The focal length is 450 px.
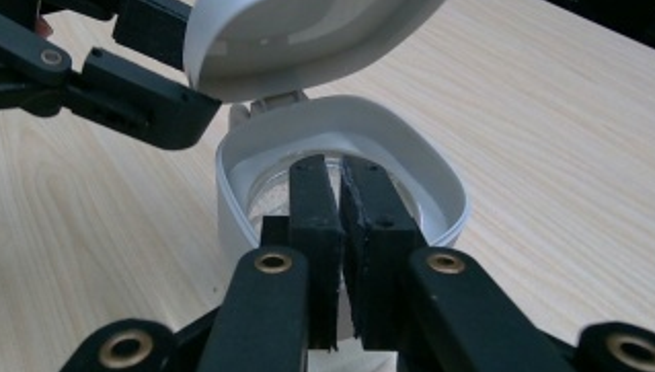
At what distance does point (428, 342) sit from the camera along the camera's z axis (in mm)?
68

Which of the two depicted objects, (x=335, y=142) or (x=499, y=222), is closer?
(x=335, y=142)

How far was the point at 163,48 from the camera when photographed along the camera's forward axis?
0.512 ft

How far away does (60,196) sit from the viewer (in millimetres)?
248

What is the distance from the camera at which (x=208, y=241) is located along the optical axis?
241 millimetres

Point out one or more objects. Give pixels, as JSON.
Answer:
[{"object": "lid", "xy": [323, 1]}]

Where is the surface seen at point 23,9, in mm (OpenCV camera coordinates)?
(-105, -61, 143)

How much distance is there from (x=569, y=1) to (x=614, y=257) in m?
1.821

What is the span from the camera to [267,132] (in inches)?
6.67

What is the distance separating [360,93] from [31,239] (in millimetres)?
241

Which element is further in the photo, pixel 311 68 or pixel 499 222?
pixel 499 222

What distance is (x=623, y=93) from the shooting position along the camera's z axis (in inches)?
15.39

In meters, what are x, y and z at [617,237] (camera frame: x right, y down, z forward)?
(0.172, 0.030, 0.280)

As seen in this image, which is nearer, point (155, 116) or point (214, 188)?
point (155, 116)

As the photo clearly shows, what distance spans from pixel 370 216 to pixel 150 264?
0.180 meters

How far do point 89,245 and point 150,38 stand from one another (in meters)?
0.131

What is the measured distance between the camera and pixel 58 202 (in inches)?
9.66

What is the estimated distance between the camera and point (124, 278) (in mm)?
220
